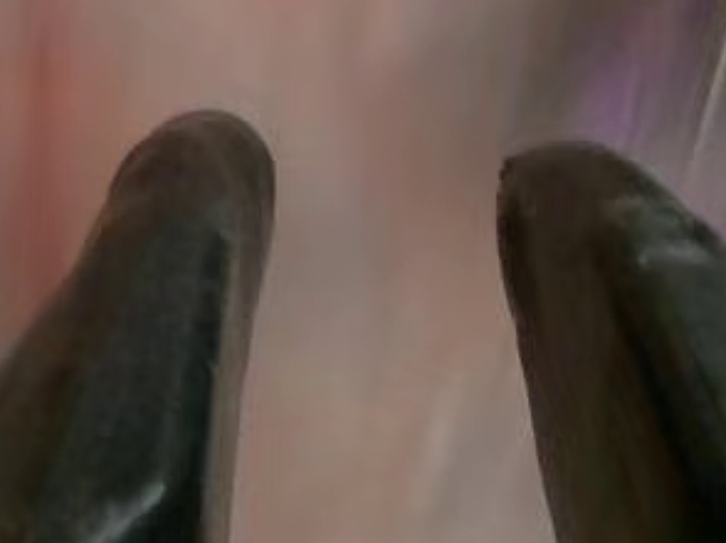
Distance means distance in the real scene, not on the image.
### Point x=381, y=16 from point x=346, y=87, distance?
1.4 cm

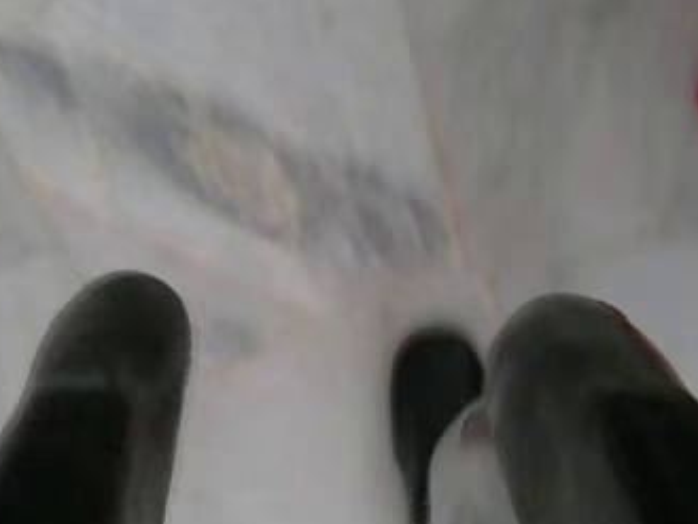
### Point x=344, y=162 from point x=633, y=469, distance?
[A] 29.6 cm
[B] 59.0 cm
[B]

